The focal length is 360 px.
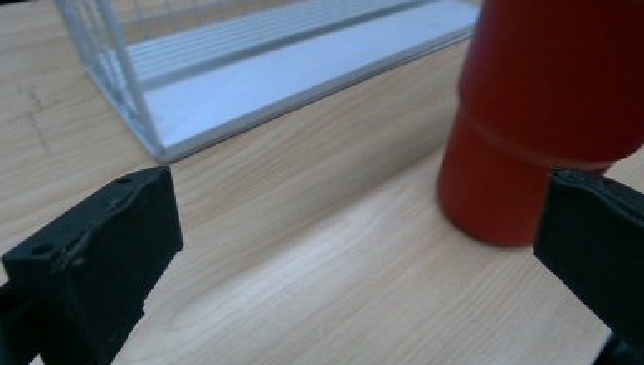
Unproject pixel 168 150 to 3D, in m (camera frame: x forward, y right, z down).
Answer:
(0.230, -0.097, -0.020)

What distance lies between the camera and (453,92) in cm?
31.3

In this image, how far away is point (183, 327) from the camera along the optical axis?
0.528 ft

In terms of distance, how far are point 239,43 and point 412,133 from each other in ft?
0.581

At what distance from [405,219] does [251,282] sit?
0.093 m

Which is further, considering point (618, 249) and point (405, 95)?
point (405, 95)

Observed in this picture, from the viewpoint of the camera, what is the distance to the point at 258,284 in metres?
0.177

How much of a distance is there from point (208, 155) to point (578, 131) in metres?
0.205

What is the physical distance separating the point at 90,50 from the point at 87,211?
27.8cm

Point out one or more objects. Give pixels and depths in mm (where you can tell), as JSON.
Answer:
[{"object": "cup", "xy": [553, 95], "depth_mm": 128}, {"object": "wire rack", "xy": [229, 80]}]

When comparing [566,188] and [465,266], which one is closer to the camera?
[566,188]

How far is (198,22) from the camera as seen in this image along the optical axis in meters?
0.392

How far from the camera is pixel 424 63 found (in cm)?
34.7

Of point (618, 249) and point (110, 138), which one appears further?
point (110, 138)

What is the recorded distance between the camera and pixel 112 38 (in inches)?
7.15

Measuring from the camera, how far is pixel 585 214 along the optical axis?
0.072 meters

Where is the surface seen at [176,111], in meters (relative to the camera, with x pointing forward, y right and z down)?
(0.253, -0.101, -0.049)

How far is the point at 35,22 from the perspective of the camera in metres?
0.383
